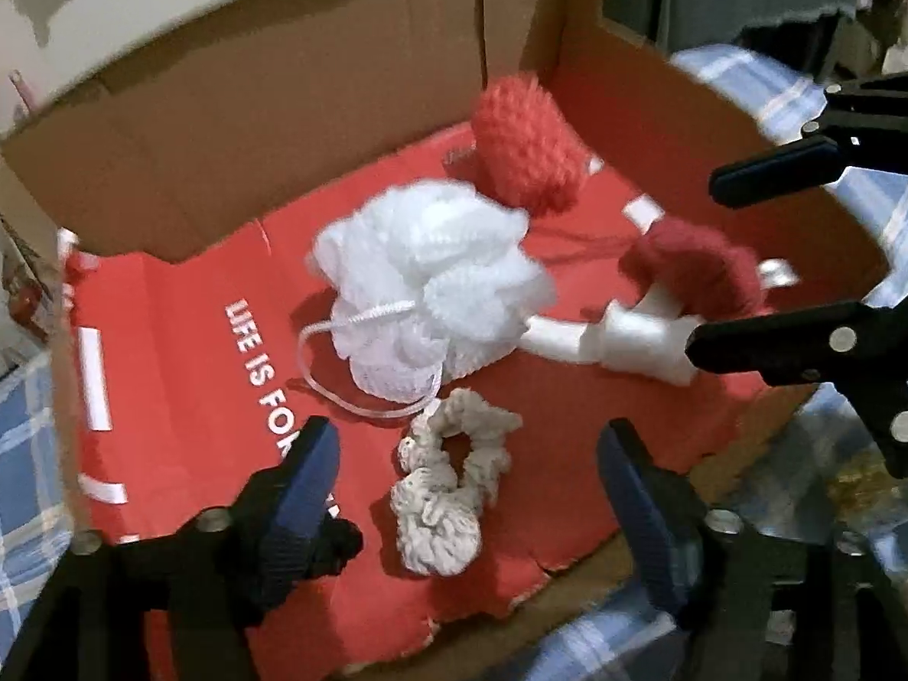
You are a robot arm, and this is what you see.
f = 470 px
- Given a maximum jaw aperture of 10 cm, is the red yarn ball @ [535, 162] too wide to be grasped between the jaws? (Y/N)
- N
- For the red yarn ball @ [535, 162] to reach the location of the box @ [323, 73], what distances along the camera's left/right, up/down and forward/back are needed? Give it in centimeters.
- left by 11.6 cm, up by 5.1 cm, back by 1.4 cm
